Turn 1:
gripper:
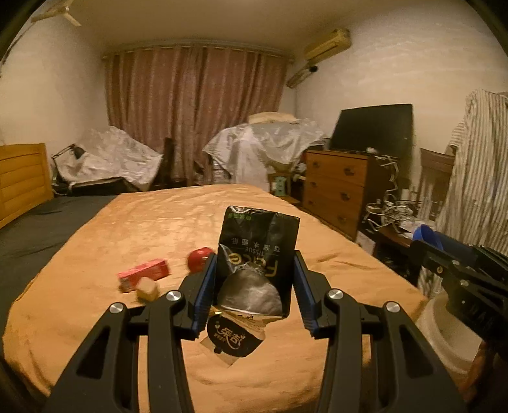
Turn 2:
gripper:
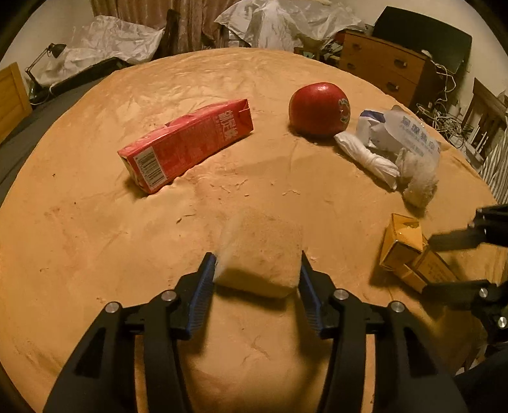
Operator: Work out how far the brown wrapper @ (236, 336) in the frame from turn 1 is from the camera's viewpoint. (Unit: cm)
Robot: 8.4
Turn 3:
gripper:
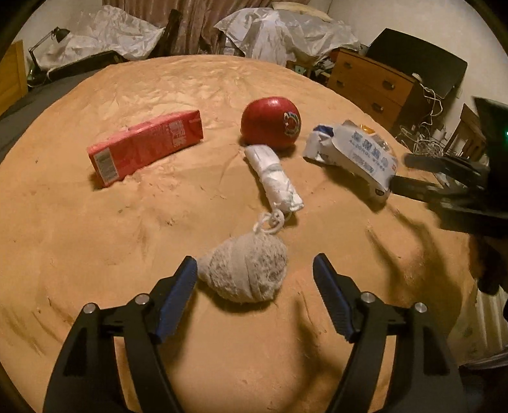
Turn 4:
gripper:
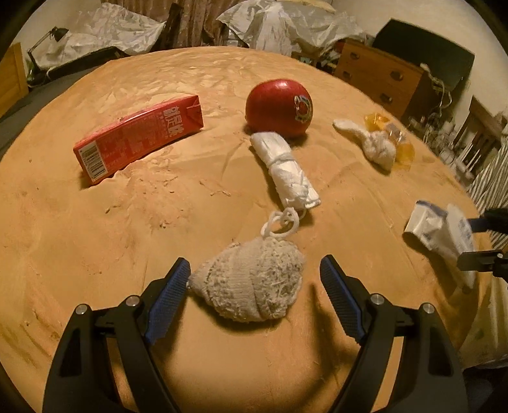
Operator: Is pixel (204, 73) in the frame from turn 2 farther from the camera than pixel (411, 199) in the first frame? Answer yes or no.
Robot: no
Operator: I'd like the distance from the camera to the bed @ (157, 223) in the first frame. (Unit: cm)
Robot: 77.0
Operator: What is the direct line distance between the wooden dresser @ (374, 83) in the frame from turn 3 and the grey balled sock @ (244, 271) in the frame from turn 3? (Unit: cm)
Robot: 149.6
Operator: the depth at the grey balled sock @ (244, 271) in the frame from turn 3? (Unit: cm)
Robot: 10.9
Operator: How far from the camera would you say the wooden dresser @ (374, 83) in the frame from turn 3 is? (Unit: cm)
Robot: 98.6
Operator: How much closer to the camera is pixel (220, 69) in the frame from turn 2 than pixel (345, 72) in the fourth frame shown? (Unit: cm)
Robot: 72.6
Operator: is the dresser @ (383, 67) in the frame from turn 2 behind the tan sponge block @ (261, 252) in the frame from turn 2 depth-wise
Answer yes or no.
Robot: yes
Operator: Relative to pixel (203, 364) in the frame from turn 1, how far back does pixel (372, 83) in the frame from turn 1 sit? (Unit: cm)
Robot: 115.3
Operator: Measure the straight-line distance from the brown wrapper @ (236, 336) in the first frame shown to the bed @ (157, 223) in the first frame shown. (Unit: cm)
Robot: 79.5
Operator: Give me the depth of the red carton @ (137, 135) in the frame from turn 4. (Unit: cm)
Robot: 14.2
